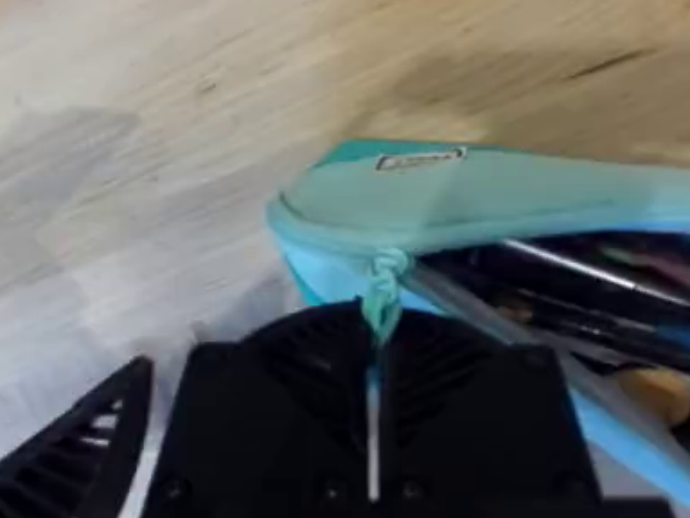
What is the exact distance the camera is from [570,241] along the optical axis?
0.234m

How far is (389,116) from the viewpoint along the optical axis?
0.953ft

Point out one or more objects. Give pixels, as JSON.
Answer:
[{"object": "pull cord", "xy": [378, 292]}]

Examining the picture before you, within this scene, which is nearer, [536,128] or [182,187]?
[536,128]

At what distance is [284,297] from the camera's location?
31.0cm

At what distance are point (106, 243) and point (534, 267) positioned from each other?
208 millimetres

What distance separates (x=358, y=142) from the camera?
28.8cm

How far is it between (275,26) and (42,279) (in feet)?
0.569

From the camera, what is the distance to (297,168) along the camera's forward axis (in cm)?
30.2

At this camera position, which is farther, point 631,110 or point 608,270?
point 631,110

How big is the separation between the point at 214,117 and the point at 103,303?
0.109 m

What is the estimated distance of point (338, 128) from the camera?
296mm

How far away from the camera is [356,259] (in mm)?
200

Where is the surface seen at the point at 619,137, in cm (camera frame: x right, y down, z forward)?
(11.4, -5.0, 26.9)

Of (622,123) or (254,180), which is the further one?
(254,180)

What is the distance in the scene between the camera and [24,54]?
0.329m

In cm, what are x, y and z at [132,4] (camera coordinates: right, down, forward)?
(-10.0, -12.0, 31.4)

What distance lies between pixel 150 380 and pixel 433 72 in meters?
0.194
